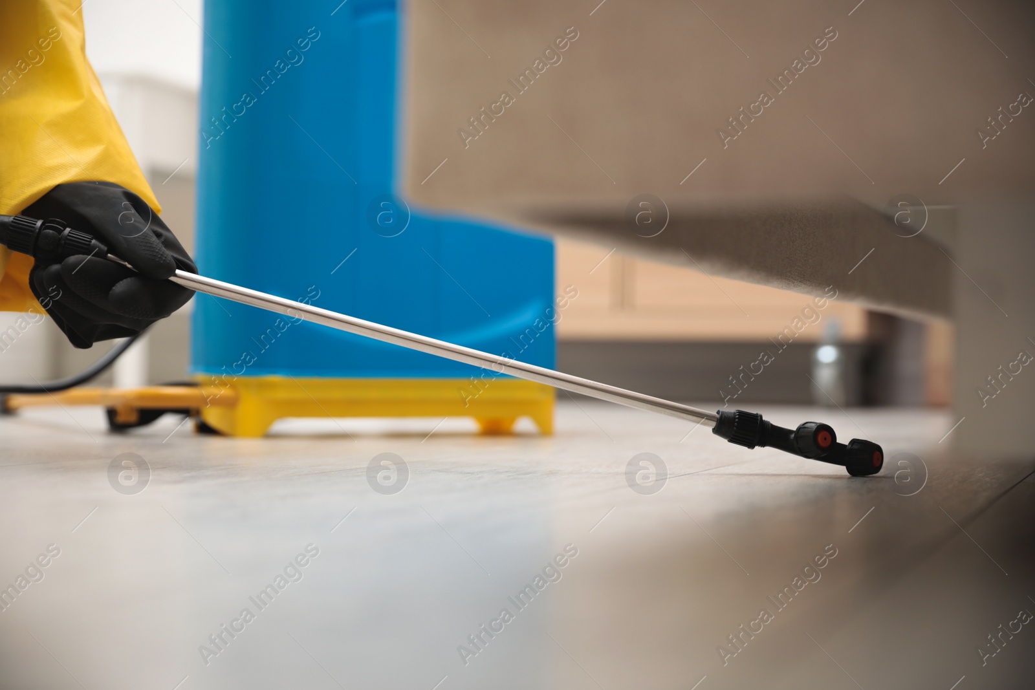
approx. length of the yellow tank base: 330 millimetres.
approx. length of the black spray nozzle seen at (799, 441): 118 millimetres.
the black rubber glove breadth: 109 millimetres.
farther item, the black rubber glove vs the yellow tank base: The yellow tank base.
